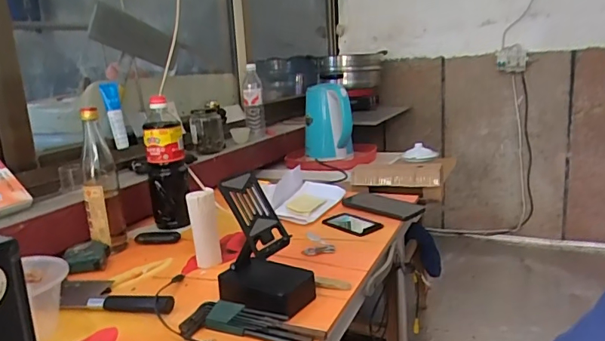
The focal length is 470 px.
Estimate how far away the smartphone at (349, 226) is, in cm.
89.4
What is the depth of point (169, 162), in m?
0.918
